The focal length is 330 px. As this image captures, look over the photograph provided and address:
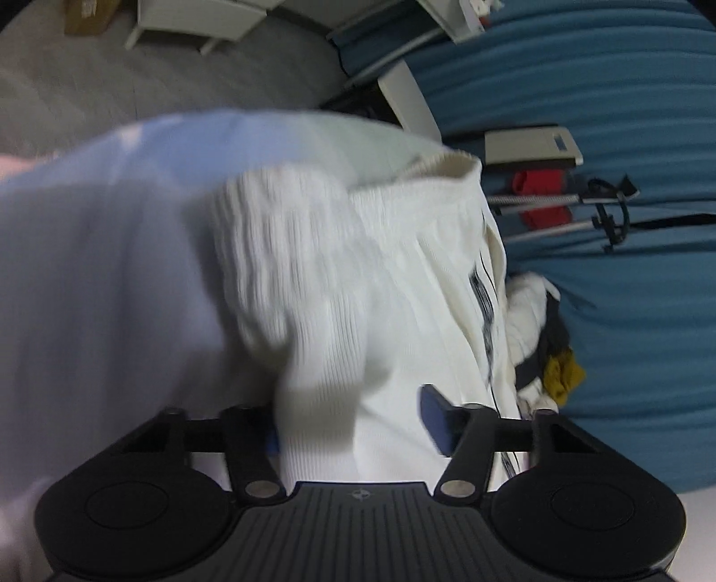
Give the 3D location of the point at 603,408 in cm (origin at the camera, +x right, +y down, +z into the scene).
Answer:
(136.0, 53.3, 151.2)

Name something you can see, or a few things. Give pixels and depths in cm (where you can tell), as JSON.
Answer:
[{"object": "white ribbed garment", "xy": [313, 278]}, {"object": "metal stand", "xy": [542, 202], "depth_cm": 117.5}, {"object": "blue curtain", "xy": [627, 112]}]

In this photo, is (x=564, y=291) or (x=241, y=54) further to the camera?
(x=564, y=291)

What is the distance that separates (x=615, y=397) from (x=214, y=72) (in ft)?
7.871

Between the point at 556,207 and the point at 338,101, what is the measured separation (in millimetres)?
1078

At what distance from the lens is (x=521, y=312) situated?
117.3 cm

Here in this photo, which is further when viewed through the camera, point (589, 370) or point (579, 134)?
point (589, 370)

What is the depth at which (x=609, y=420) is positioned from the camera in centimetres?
149.9

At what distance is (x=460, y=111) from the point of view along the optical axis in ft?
4.513

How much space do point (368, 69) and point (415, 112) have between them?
2.151 feet

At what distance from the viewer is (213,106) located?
0.852m

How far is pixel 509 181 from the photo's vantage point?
1.350 m

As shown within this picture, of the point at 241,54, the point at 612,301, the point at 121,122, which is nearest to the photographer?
the point at 121,122

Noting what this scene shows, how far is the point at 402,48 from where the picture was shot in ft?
3.990

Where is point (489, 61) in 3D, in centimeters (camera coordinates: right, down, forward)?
(60.0, -122.4, 118.8)

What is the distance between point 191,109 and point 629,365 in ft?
7.296

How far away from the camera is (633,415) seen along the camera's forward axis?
141.3 centimetres

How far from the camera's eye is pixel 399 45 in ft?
4.268
